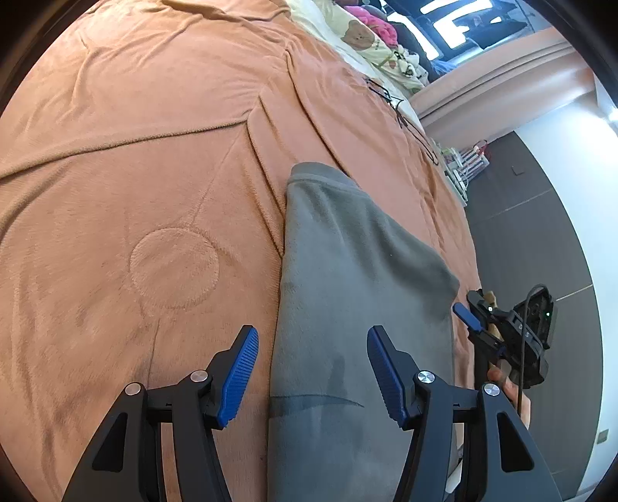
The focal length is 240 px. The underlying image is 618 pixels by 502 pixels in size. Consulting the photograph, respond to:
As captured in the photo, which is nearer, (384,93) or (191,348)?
(191,348)

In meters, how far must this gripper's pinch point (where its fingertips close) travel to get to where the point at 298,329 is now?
0.020

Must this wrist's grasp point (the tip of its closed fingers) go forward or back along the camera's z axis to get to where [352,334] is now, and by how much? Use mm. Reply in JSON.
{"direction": "forward", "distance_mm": 42}

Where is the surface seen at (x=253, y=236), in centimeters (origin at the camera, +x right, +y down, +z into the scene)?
(-4.3, -2.3, 17.4)

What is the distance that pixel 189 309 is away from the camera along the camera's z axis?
0.124m

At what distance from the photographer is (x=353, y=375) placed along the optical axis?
16.1 cm

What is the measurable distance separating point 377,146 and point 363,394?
1.388 feet

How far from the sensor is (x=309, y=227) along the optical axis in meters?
0.183

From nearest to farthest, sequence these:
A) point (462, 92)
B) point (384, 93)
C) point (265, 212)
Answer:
point (265, 212)
point (384, 93)
point (462, 92)

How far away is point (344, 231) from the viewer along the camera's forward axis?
205 mm

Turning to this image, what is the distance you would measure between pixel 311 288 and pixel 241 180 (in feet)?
0.352

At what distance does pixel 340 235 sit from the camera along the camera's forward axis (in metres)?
0.200

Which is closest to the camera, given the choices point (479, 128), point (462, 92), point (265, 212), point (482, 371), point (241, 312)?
point (241, 312)

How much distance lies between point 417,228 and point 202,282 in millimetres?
378

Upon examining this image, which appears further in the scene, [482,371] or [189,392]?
[482,371]

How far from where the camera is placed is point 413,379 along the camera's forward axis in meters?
0.075

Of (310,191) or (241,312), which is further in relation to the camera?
(310,191)

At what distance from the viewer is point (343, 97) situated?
38.8cm

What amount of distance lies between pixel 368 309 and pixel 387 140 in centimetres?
41.0

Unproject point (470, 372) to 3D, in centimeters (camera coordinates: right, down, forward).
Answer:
(33.0, 22.0, 37.5)

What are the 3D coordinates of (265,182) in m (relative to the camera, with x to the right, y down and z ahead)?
(-0.041, -0.075, 0.200)

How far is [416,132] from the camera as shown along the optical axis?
713mm

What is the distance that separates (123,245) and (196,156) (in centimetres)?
9.6

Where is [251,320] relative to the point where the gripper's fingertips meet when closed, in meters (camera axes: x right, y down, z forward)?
(-0.039, 0.000, 0.018)

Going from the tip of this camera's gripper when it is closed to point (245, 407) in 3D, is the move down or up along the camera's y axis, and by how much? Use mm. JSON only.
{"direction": "down", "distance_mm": 51}

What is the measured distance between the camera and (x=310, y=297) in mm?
161

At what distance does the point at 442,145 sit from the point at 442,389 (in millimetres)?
1849
